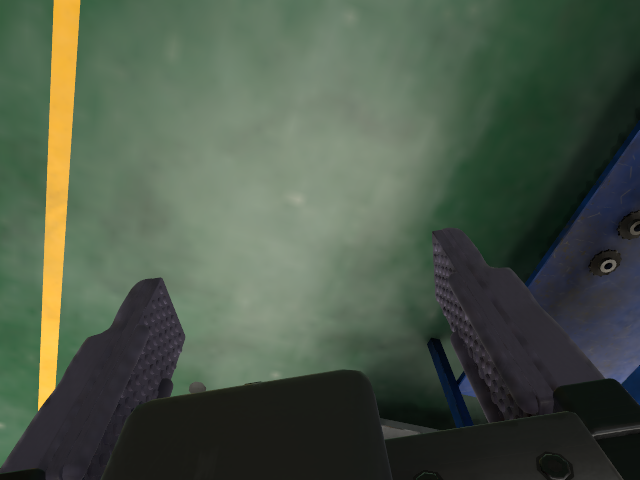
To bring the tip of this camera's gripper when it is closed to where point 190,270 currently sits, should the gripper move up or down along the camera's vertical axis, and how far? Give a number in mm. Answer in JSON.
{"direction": "down", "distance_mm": 86}

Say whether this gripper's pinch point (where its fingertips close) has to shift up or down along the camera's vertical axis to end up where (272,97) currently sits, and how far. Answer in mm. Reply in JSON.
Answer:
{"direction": "up", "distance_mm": 408}

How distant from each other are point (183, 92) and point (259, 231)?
0.47 metres

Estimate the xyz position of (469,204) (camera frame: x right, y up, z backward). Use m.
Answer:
(0.475, 0.113, -1.375)

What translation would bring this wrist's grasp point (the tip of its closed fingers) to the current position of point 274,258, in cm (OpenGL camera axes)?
(-14.6, -4.5, -129.1)

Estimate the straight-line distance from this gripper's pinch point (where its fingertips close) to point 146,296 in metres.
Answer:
0.05

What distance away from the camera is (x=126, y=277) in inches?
57.59

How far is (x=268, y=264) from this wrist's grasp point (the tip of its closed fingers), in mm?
1314

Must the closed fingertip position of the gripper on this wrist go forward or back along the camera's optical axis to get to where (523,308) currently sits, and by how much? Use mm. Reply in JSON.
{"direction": "back", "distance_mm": 52}

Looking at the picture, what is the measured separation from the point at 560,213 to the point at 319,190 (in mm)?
788

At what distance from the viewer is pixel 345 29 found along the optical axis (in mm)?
1109

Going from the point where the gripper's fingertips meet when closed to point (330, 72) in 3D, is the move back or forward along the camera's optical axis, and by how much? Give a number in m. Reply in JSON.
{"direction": "forward", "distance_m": 1.003}

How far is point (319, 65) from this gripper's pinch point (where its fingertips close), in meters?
1.10

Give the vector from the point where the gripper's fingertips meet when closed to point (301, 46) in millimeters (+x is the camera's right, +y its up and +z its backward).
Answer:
(-42, 520, -968)

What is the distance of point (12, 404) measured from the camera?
174.8cm

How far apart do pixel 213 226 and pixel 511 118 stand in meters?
0.95

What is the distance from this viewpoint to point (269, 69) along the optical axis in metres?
1.15

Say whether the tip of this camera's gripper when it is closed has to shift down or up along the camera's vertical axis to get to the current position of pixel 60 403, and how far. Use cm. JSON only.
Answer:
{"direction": "down", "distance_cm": 2.2}

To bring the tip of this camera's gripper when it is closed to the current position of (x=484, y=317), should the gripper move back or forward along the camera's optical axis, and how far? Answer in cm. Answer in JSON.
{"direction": "back", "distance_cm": 5.1}

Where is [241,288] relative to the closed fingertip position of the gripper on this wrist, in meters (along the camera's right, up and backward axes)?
(-0.267, -0.152, -1.347)
